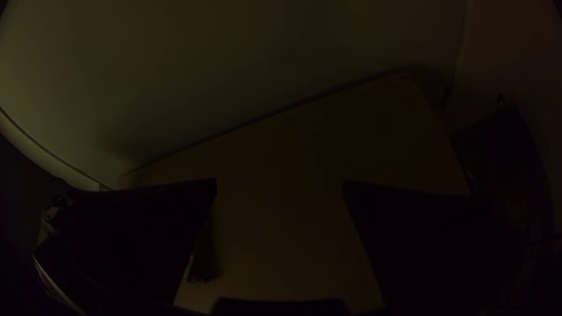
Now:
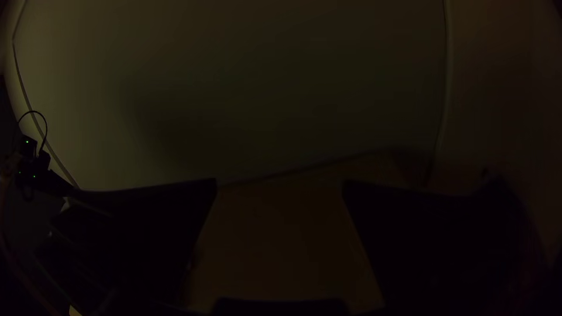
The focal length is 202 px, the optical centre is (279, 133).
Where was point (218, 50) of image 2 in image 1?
out of view
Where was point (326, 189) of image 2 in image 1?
[342, 123]
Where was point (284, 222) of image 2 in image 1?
[300, 168]
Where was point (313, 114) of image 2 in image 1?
[315, 35]
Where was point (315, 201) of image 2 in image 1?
[332, 138]
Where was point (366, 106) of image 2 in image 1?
[378, 22]
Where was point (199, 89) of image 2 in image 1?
[171, 36]
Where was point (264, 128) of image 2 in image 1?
[258, 60]
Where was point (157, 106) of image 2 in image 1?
[131, 70]
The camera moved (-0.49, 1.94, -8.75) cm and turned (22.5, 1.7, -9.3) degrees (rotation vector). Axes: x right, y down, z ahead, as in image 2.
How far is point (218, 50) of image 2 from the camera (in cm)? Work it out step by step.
Match in image 1: out of view, so can't triangulate
Estimated depth ≈ 41.1 cm
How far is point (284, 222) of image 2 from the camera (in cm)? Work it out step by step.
Match in image 1: (300, 168)
Lens distortion: too large to triangulate
Estimated depth ≈ 43.7 cm
